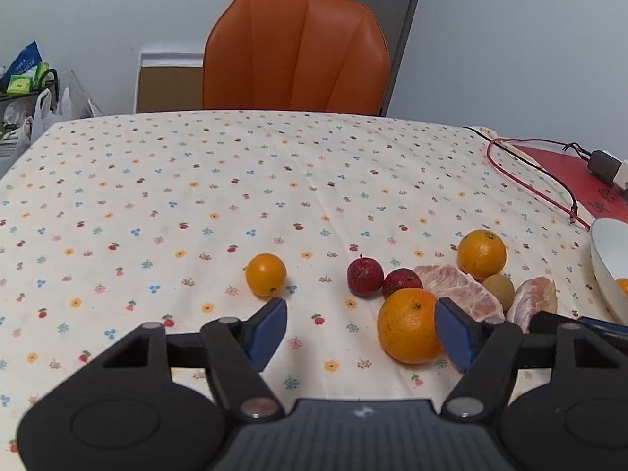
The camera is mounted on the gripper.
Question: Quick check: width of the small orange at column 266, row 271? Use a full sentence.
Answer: Side to side, the width of the small orange at column 266, row 271 is about 2.5 centimetres.

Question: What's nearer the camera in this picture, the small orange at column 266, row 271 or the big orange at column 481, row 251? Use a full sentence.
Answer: When the small orange at column 266, row 271 and the big orange at column 481, row 251 are compared by distance to the camera, the closer is the small orange.

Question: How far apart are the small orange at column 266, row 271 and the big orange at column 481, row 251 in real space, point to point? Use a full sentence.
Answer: From the small orange at column 266, row 271 to the big orange at column 481, row 251 it is 15.6 centimetres.

